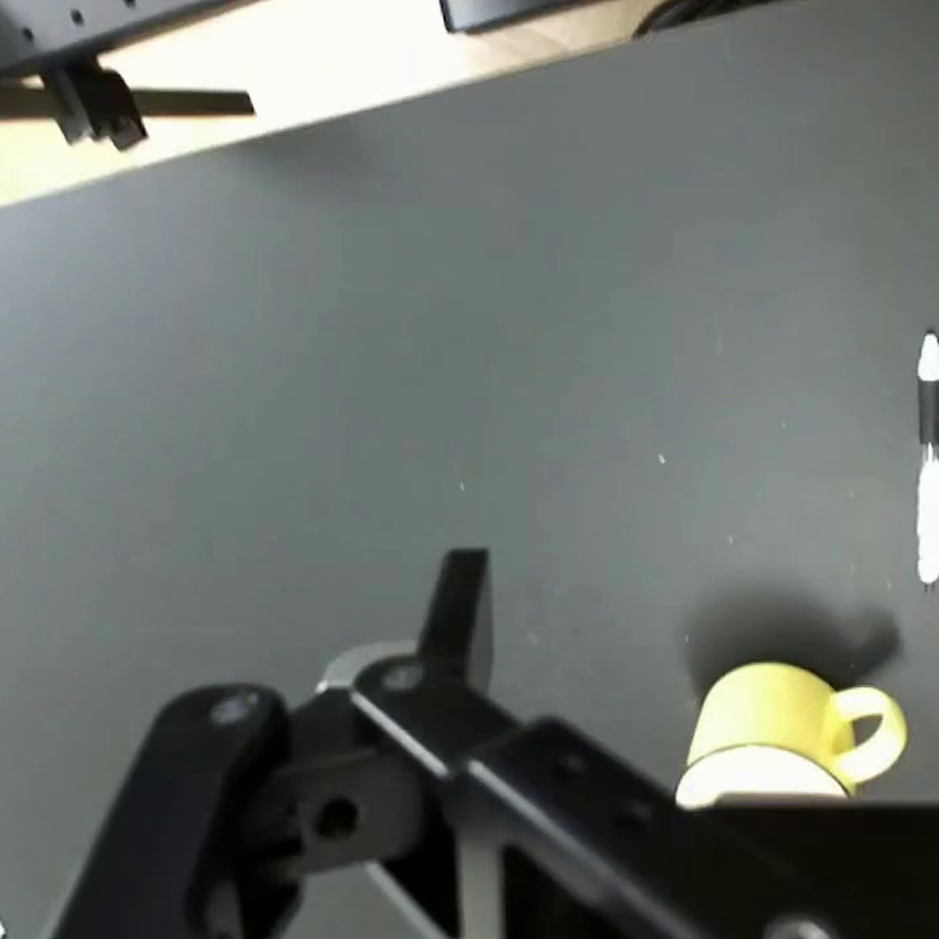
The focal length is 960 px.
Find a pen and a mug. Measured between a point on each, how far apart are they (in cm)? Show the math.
Pen: at (933, 417), depth ≈ 46.9 cm
Mug: at (771, 704), depth ≈ 50.8 cm
Difference in the image plane ≈ 16.6 cm
Depth difference = 50.8 - 46.9 = 3.9 cm
Distance = √(difference in the image plane² + depth difference²) = √(16.6² + 3.9²) = 17.1 cm
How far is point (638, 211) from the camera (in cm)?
47.0
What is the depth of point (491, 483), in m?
0.553
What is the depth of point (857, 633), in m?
0.530
